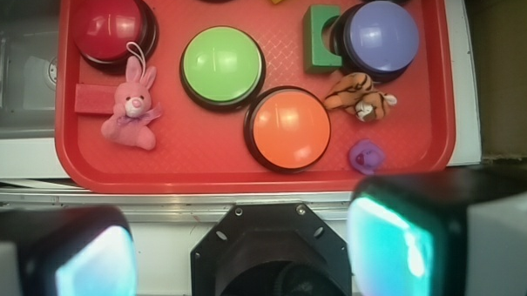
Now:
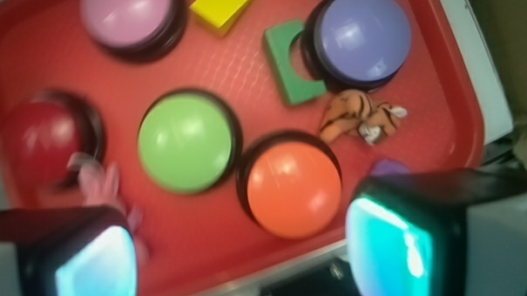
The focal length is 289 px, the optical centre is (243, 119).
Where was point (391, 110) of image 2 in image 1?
[385, 96]
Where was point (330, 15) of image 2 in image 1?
[362, 13]
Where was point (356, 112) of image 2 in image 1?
[359, 84]
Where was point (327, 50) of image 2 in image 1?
[351, 37]
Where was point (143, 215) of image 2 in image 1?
[161, 115]
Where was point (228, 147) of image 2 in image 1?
[251, 81]
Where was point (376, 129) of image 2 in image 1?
[369, 107]
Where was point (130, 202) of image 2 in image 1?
[155, 100]
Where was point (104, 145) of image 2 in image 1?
[152, 50]
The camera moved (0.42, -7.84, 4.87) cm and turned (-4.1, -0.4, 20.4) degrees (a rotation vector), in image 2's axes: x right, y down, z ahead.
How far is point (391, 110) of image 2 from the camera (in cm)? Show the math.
Match in image 1: (385, 96)
Lens distortion: small
Corrected for the turn = (385, 96) rotated by (4.1, 0.4, -20.4) degrees = (369, 26)
Shift in y = 26 - 110 = -84 px
Pixels from centre = 26 - 119 = -93 px
Depth = (focal length * move down - pixels from centre * move ahead) / shift = (289 * (-7.84) - (-93) * 4.87) / (-84) = (-2265.76 - (-452.91)) / (-84) = -1812.85 / (-84) = 21.6 cm
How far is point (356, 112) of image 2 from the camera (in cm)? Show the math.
Match in image 1: (359, 84)
Lens distortion: small
Corrected for the turn = (359, 84) rotated by (4.1, 0.4, -20.4) degrees = (340, 24)
Shift in y = 24 - 112 = -88 px
Pixels from centre = 24 - 119 = -95 px
Depth = (focal length * move down - pixels from centre * move ahead) / shift = (289 * (-7.84) - (-95) * 4.87) / (-88) = (-2265.76 - (-462.65)) / (-88) = -1803.11 / (-88) = 20.5 cm
